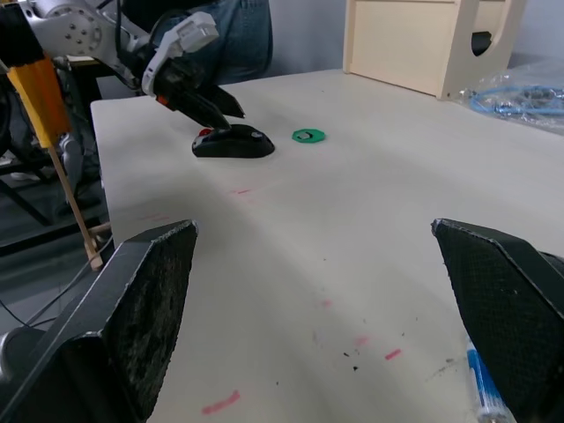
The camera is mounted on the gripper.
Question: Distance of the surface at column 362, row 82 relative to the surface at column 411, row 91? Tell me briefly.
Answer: approx 11.8 centimeters

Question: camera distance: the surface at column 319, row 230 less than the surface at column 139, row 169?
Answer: yes

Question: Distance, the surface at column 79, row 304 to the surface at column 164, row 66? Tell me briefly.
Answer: That's roughly 38.8 centimeters.

